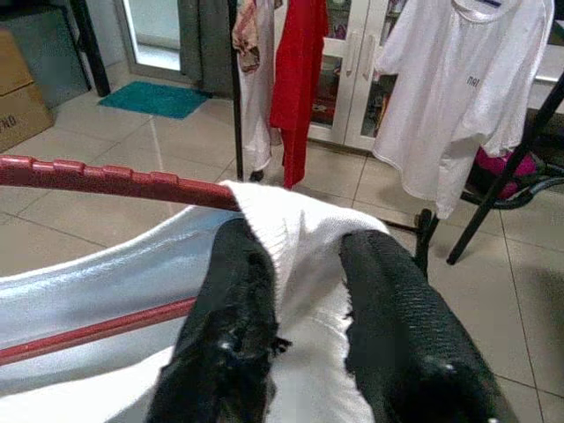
What's the distance to pixel [53, 340] from the camera position in mm?

117 mm

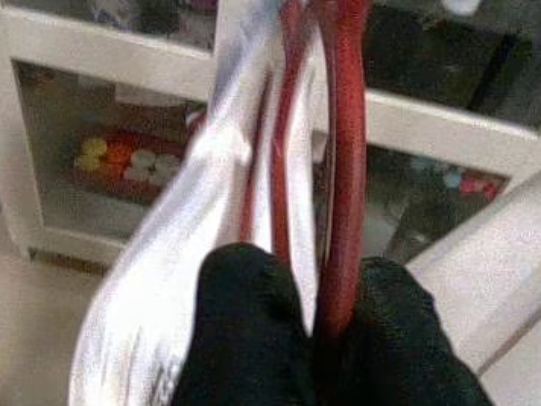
What's the distance to pixel [12, 105] from the camera position in mm?

764 mm

